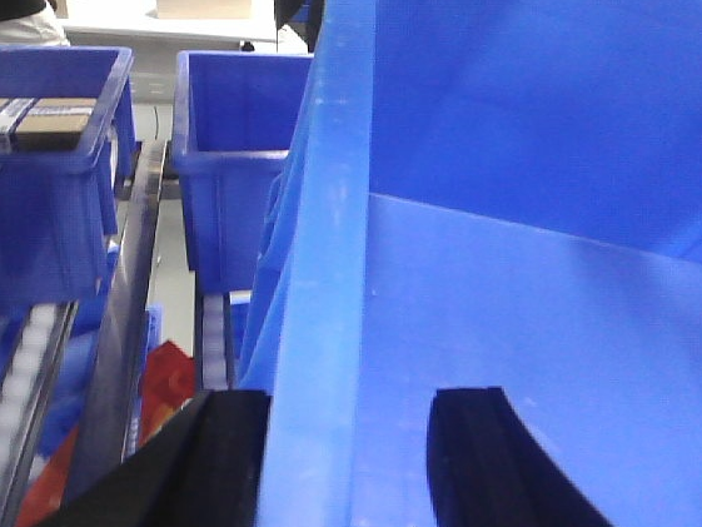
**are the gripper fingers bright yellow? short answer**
No, they're black

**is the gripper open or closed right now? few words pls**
Open, fingers apart

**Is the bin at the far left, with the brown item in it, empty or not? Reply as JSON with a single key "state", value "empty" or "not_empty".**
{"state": "not_empty"}

**Depth of the blue bin near column 547, row 301 from the viewer?**
It's roughly 353 millimetres from the lens.

**What's the distance to pixel column 473, row 452 from the camera position?**
I'd estimate 92 millimetres.

